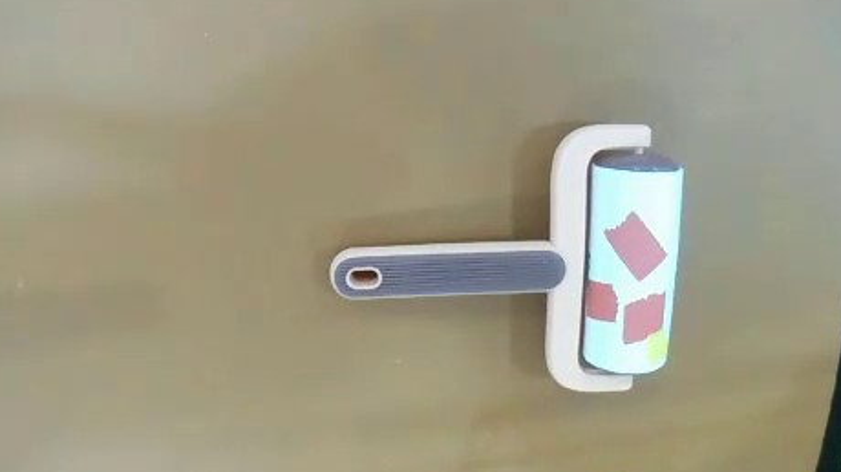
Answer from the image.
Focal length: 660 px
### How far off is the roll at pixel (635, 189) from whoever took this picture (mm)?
That's 298 mm.

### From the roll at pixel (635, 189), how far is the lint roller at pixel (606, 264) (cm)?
approx 3.9 cm

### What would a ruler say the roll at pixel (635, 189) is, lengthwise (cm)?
Around 11.0 cm, longest side.

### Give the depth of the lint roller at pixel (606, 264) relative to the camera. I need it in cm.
The depth is 31.3 cm.

